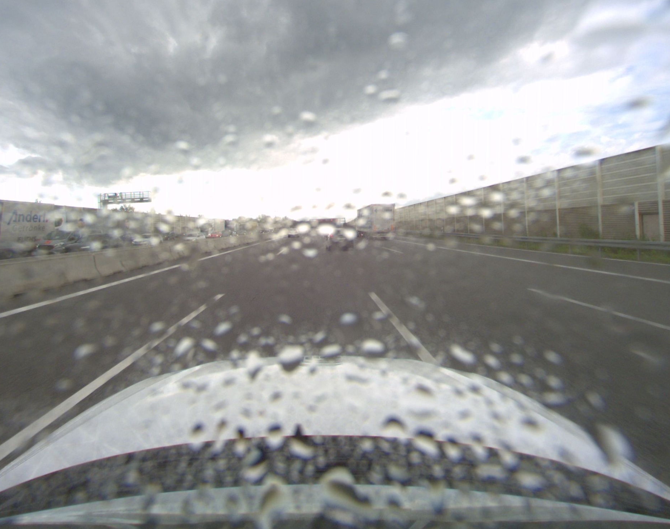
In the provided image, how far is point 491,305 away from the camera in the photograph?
690 centimetres

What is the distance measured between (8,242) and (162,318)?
81.3ft

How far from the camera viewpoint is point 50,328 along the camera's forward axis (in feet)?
17.4

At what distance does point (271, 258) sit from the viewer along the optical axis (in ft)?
57.8

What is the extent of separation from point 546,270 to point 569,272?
2.16ft

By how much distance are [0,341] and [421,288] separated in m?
7.82

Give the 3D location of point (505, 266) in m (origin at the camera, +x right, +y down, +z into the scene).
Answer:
(6.09, -0.01, 13.24)

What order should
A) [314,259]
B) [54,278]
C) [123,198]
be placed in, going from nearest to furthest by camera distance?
1. [54,278]
2. [314,259]
3. [123,198]

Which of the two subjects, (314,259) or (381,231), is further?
(381,231)

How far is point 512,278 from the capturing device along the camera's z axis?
10309 millimetres

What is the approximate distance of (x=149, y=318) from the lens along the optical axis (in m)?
5.86

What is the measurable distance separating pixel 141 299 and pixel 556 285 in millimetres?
9740

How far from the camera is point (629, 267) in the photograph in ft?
41.4

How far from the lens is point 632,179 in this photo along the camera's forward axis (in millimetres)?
22014

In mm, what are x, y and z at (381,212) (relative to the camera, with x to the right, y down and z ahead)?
(4846, -5602, 37325)

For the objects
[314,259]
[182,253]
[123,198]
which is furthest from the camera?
[123,198]

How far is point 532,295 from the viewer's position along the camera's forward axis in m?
7.75

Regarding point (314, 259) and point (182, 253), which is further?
point (182, 253)

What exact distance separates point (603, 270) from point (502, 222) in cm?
2678

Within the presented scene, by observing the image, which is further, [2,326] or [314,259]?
[314,259]

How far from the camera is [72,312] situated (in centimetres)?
627

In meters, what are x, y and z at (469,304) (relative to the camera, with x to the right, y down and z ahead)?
(2.50, 0.71, 6.95)

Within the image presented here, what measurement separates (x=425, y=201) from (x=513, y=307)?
57.0 metres
